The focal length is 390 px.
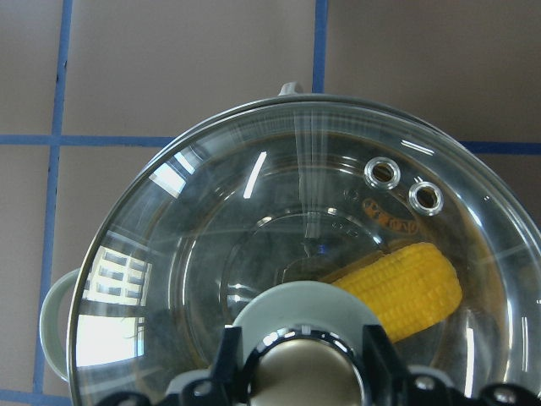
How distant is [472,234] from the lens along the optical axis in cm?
21.1

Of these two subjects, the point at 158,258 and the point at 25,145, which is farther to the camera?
the point at 25,145

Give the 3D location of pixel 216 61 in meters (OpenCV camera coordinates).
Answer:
(-0.053, -0.126, 0.353)

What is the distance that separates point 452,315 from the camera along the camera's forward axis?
0.756 feet

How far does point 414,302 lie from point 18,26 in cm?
43.5

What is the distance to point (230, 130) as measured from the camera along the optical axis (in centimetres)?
22.0

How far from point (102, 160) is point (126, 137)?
0.101 ft

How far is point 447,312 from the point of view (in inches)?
9.04

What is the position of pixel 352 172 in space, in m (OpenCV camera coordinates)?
(0.051, -0.019, 0.256)

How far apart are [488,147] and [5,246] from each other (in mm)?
440

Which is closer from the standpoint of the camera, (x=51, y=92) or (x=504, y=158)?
(x=504, y=158)

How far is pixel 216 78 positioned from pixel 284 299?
0.824ft

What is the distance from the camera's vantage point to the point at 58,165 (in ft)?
1.199

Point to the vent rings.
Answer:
(382, 173)

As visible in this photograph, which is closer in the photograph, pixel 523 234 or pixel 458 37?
pixel 523 234

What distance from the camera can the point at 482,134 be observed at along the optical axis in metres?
0.321

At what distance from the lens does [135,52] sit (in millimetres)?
364

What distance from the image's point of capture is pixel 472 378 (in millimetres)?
209

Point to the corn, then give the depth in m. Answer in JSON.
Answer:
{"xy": [406, 283], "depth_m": 0.230}
